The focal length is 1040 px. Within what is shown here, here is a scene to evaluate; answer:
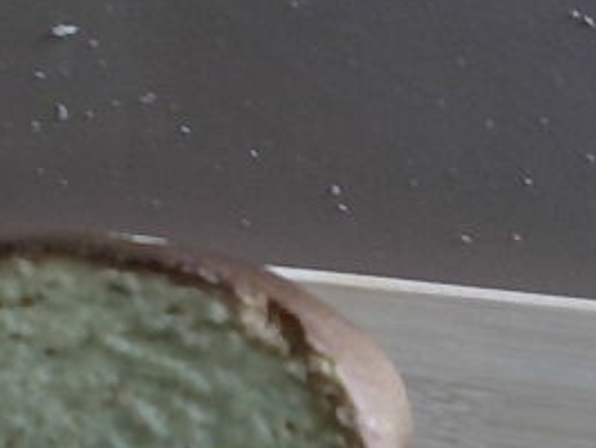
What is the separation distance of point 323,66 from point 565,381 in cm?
7.8

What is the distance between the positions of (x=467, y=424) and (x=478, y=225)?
42 mm

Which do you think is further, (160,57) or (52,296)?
(160,57)

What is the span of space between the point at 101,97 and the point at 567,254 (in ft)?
0.33

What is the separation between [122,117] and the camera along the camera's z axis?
217 millimetres

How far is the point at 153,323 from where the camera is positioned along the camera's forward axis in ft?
0.44

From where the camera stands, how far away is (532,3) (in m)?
0.21

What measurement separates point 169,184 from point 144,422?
0.09m

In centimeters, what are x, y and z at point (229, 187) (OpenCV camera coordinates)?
(-1.4, -0.8, 21.6)

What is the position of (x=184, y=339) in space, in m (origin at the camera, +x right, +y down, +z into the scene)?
(-0.015, 0.015, 0.134)

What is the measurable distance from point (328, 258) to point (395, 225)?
0.01 metres

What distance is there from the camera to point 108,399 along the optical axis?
13.5 centimetres

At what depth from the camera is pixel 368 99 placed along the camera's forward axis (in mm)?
214

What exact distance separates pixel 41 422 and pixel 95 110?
96mm

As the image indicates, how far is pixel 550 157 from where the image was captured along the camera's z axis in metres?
0.21

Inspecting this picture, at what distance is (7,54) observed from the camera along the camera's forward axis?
0.22m

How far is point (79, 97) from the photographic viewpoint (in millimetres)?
218

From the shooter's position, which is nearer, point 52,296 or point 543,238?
point 52,296

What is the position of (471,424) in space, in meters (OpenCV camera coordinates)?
(0.032, 0.037, 0.191)

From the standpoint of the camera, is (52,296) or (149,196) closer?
(52,296)

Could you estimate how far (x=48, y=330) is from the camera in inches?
5.43
